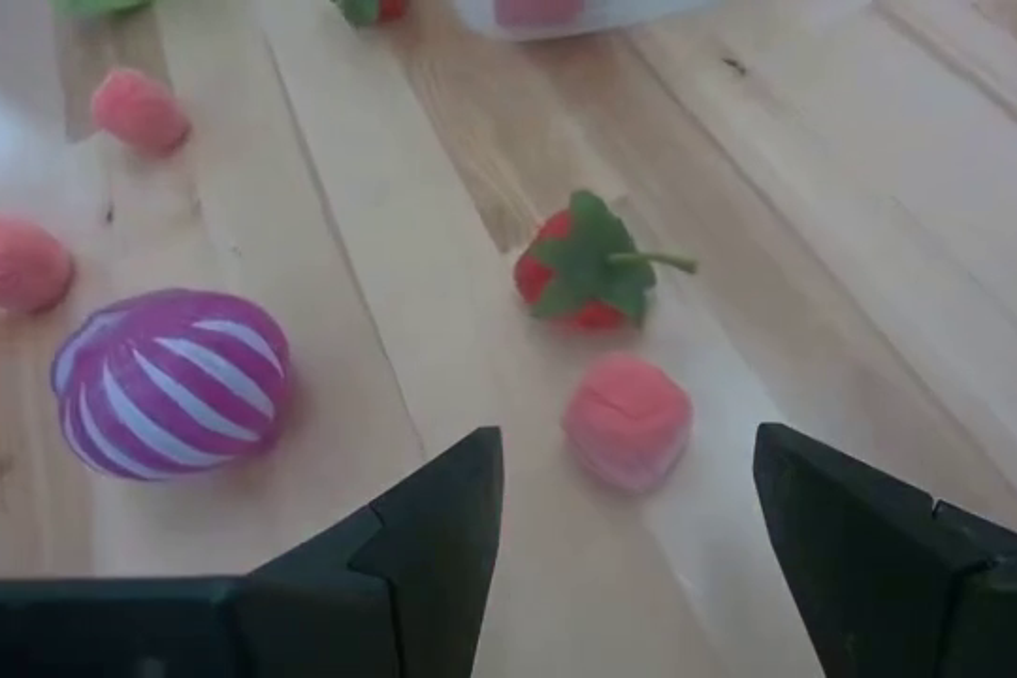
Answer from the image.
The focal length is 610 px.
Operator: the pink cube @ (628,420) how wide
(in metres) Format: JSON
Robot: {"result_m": 0.028}
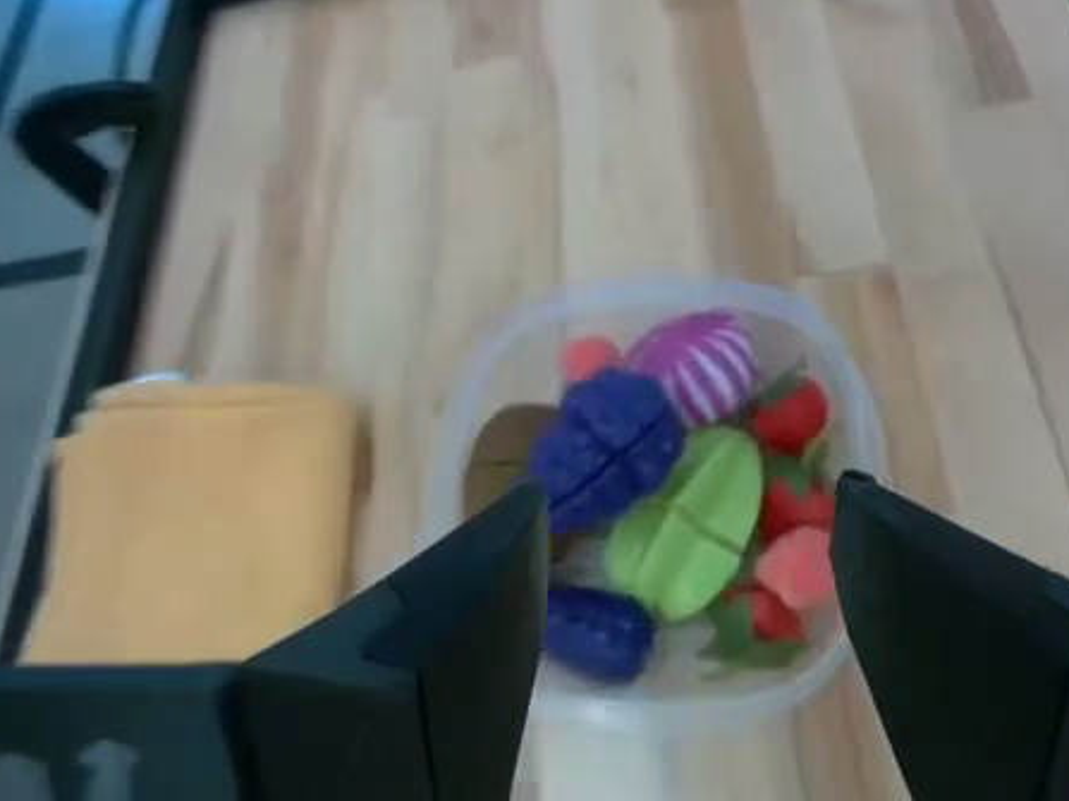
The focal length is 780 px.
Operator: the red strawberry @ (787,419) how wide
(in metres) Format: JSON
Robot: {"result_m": 0.032}
